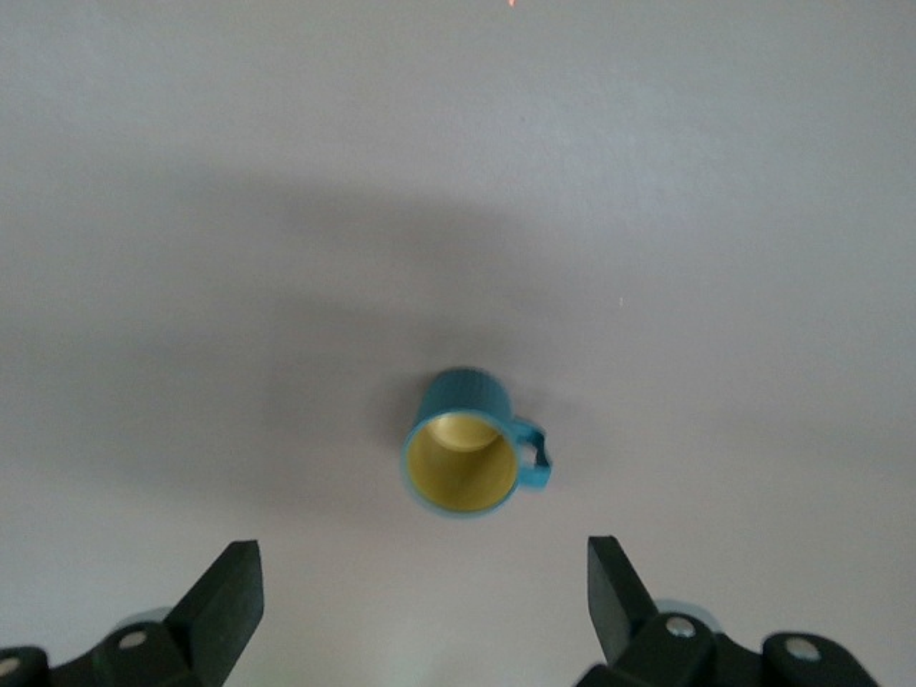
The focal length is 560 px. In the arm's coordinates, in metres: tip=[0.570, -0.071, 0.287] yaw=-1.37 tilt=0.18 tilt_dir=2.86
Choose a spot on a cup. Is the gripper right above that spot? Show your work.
Cup: at (458, 461)
Where the gripper would land: (473, 324)
Error right in the image: about -0.012 m
Error up in the image: about -0.111 m
Image right, in the arm's axes = (cos(yaw), sin(yaw)) = (cos(-1.37), sin(-1.37)) = (0.199, -0.980)
Image up, in the arm's axes = (-sin(yaw), cos(yaw)) = (0.980, 0.199)
Move = error right * image right + error up * image up = -0.012 * (0.199, -0.980) + (-0.111) * (0.980, 0.199) = (-0.111, -0.010) m
Target = tip + move = (0.570, -0.071) + (-0.111, -0.010) = (0.459, -0.081) m
Distance to move = sqrt((-0.111)^2 + (-0.010)^2) = 0.111 m
Lined up (within 0.02 m)? 0.111 >= 0.02, so no
